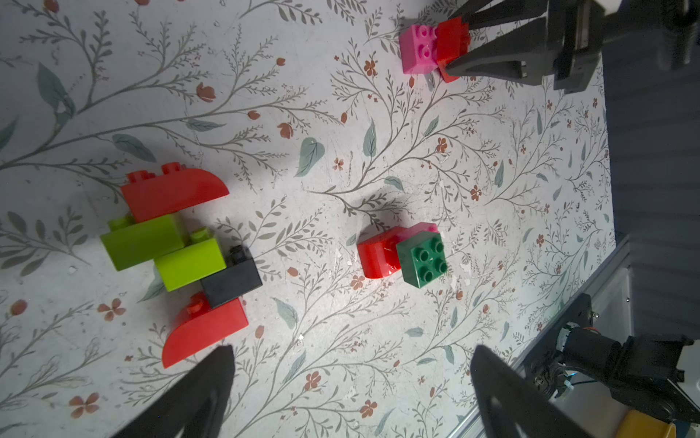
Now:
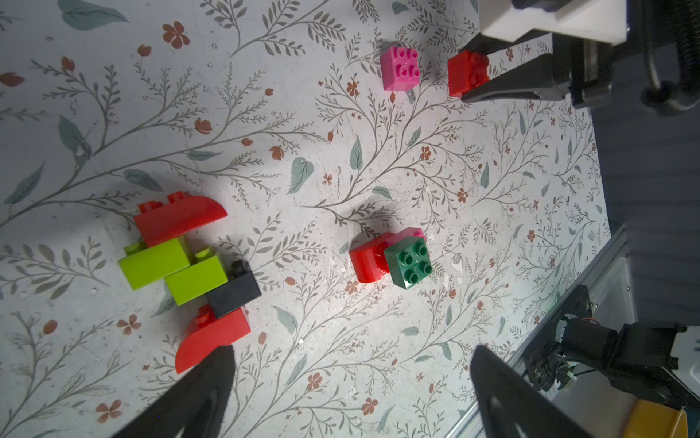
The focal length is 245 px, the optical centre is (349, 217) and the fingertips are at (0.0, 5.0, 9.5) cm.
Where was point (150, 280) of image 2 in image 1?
[137, 261]
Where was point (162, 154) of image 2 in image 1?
[158, 120]
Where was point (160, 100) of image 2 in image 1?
[159, 58]
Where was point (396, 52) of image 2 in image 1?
[419, 30]
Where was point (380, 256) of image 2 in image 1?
[391, 251]
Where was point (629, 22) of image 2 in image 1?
out of view
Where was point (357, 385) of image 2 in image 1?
[357, 386]
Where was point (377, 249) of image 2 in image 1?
[388, 244]
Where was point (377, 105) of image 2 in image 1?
[395, 89]
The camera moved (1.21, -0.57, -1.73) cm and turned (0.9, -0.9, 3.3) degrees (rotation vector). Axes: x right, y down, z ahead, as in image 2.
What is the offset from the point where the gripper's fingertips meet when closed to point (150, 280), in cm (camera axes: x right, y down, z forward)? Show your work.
In image 1: (137, 261)
Lens distortion: small
Corrected for the turn = (137, 261) rotated by (-0.9, 0.9, -3.3) degrees = (146, 276)
Disparity in x = 146 - 150 = -4 px, too small to triangulate
Depth by eye ≈ 14.8 cm
Right of the camera ≈ -12.1 cm
Down from the camera ≈ 3.6 cm
Offset = (right, down, depth) - fingertips = (-12.1, 3.6, 14.8) - (0.0, 5.0, 9.5) = (-12.1, -1.4, 5.3) cm
Between the fingers? no
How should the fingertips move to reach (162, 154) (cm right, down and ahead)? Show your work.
In image 1: (158, 120)
Lens distortion: small, but non-square pixels can throw off triangulation
Depth by eye ≈ 17.3 cm
Right of the camera ≈ -13.2 cm
Down from the camera ≈ -4.2 cm
Offset = (right, down, depth) - fingertips = (-13.2, -4.2, 17.3) - (0.0, 5.0, 9.5) = (-13.2, -9.2, 7.8) cm
Between the fingers? no
